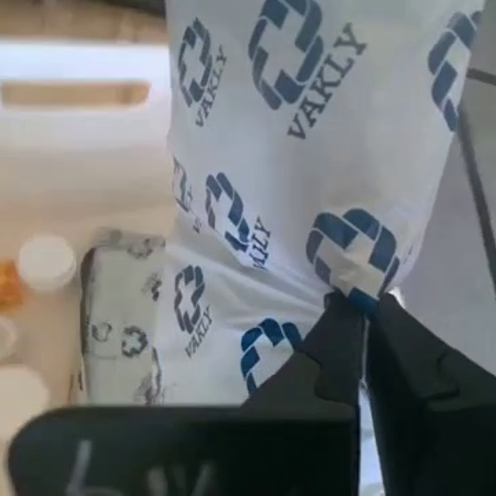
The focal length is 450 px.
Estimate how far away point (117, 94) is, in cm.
27.3
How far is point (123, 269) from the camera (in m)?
0.39
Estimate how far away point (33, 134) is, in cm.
28.0
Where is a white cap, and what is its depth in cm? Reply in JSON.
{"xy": [47, 255], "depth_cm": 35.0}
